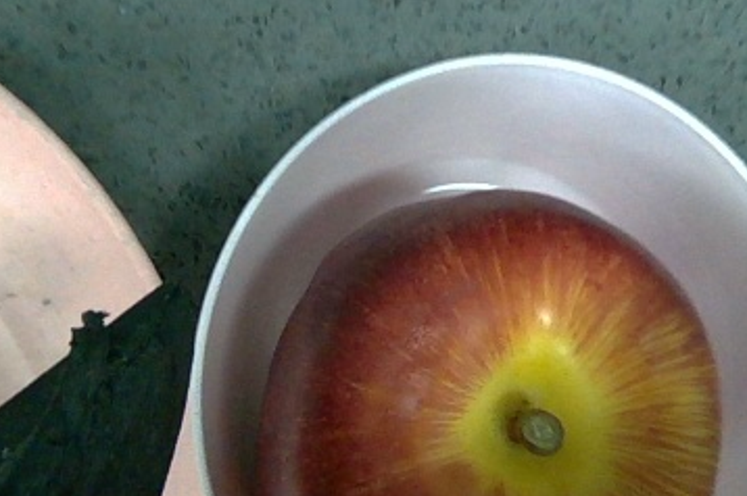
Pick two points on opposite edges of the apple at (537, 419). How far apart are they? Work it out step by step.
True size ≈ 6.9 cm
Endpoints: (261, 419), (718, 419)
Apparent size = 718 - 261 = 457 px
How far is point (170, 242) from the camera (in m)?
0.179
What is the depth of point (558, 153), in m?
0.177
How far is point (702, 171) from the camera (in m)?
0.163
